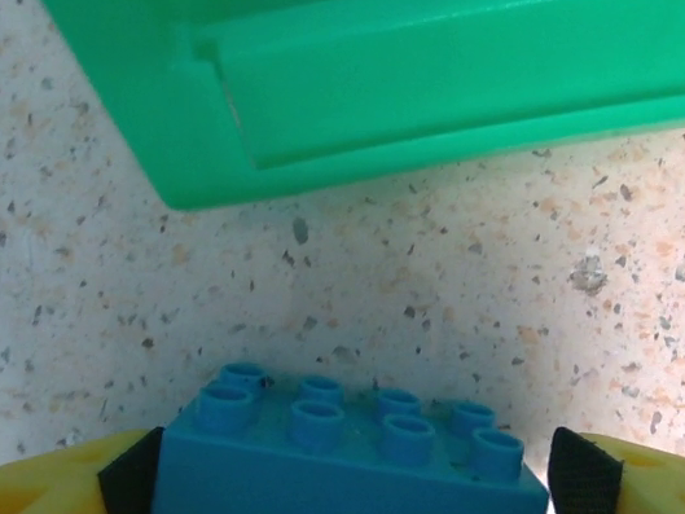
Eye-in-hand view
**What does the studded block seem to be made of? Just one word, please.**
Plastic

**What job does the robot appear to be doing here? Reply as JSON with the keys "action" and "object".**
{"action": "grasping or moving", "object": "blue toy brick"}

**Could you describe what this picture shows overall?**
A blue toy brick with round studs sits between two yellow and black gripper fingers at the bottom of the view. Above it is part of a smooth green object that looks like a container. Both are seen over a pale surface with grey and tan speckles.

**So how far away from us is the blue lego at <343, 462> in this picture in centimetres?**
8.1 cm

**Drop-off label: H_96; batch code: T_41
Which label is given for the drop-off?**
The drop-off label is H_96.

